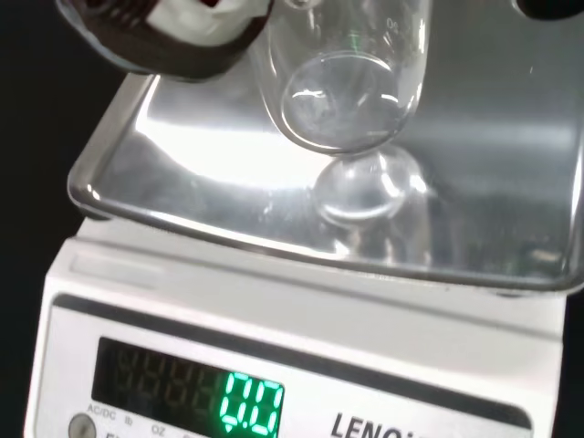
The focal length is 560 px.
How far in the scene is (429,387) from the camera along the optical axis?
0.176 metres

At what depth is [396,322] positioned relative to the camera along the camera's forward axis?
0.609 feet

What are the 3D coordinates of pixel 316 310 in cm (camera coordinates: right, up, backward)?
(0.8, -3.2, -19.4)

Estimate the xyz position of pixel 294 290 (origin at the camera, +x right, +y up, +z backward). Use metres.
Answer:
(0.000, -0.025, -0.200)

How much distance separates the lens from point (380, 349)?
0.602 ft

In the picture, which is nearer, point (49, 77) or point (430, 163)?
point (430, 163)

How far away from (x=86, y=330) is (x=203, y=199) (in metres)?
0.069

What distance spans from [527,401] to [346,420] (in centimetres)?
5.6

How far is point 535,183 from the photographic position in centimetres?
18.2

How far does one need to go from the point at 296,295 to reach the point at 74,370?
0.092 metres

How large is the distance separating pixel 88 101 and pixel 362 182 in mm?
167

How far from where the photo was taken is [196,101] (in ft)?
0.754

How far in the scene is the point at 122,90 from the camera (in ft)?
0.776

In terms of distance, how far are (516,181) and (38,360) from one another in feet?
0.620

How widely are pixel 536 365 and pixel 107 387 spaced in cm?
15.0

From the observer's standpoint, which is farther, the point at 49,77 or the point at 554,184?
the point at 49,77

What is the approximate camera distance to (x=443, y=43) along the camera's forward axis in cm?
21.3

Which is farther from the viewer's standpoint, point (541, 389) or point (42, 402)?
point (42, 402)

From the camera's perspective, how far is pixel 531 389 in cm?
16.8

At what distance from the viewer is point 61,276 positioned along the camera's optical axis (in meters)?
0.225

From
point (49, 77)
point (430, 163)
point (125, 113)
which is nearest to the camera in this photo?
point (430, 163)

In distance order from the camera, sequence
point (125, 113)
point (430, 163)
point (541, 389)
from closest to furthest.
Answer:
1. point (541, 389)
2. point (430, 163)
3. point (125, 113)

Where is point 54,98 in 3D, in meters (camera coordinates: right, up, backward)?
(-0.126, 0.064, -0.295)
